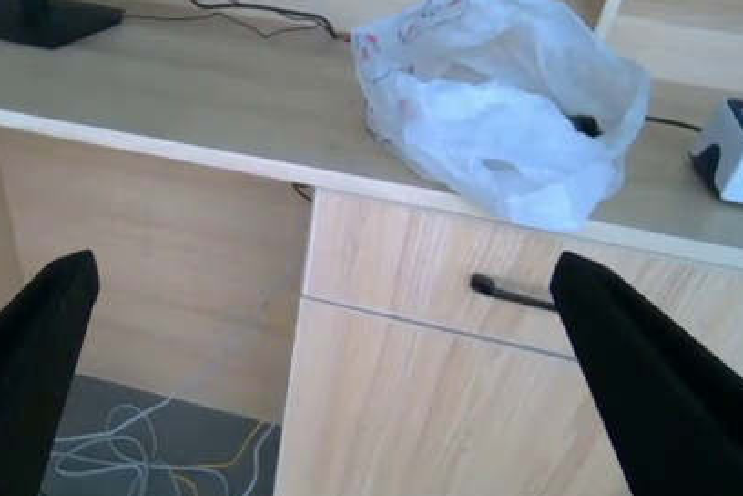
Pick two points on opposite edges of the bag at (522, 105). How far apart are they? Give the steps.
Physical span ≈ 25.7 cm
Opposite edges: (372, 22), (624, 162)
Span in the image = sqrt((624 - 372)^2 + (162 - 22)^2) = 288 px
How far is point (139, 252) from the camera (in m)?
1.24
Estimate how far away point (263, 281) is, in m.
1.20
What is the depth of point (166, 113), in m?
0.61
